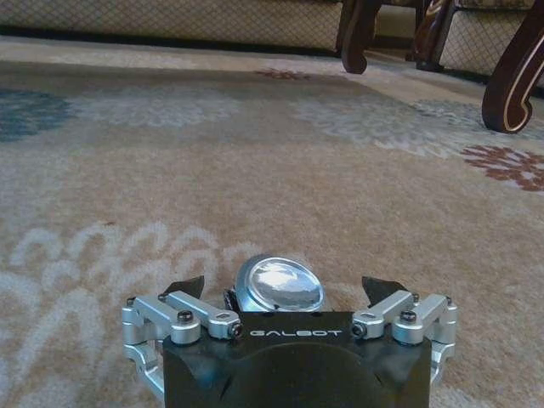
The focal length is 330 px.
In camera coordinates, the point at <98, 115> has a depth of 0.590 m.
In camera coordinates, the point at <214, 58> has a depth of 1.342 m.
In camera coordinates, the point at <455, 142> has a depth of 0.630 m.
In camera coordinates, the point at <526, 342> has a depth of 0.235 m.
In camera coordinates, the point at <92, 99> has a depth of 0.676 m.
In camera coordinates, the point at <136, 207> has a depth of 0.341 m.
